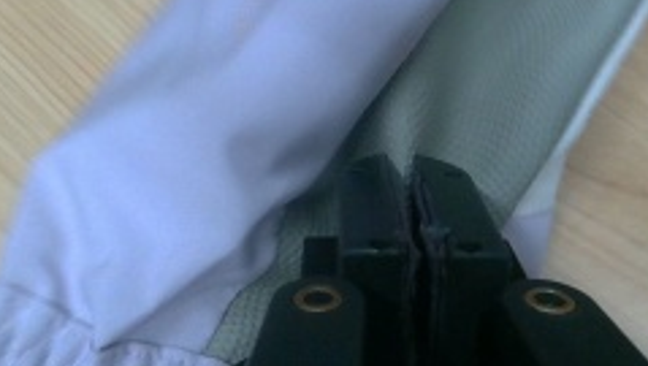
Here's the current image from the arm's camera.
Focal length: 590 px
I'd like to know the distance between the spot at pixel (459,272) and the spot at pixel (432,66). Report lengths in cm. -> around 4 centimetres
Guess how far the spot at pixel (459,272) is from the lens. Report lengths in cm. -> around 7 centimetres
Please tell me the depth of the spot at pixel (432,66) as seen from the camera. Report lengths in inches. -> around 4 inches
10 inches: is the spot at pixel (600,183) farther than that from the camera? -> no
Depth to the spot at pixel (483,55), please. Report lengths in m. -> around 0.10 metres
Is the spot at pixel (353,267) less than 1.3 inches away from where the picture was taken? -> no
